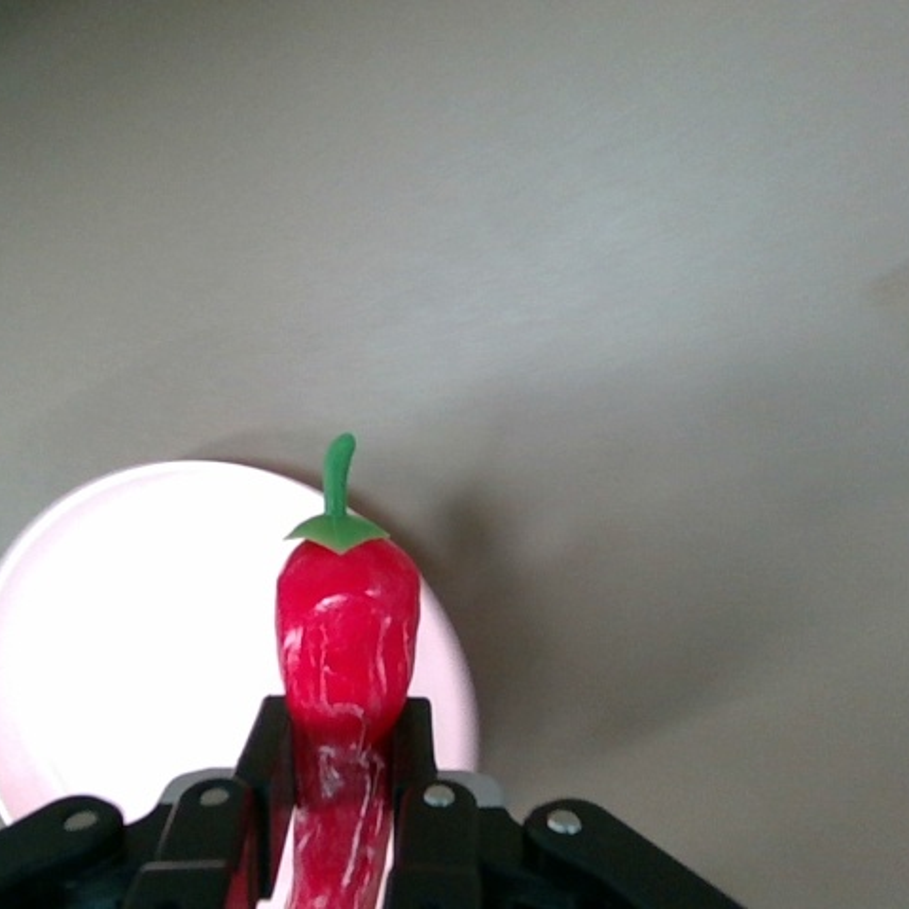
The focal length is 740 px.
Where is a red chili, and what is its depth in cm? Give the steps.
Pixel: (349, 582)
Edges: (283, 671), (411, 671)
Apparent size = 411 - 283 = 128 px
True size ≈ 2.6 cm
Distance = focal length · true size / apparent size = 740 · 2.6 / 128 = 15.0 cm
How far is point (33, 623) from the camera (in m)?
0.30
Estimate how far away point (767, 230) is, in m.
0.25
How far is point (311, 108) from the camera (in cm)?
27.2
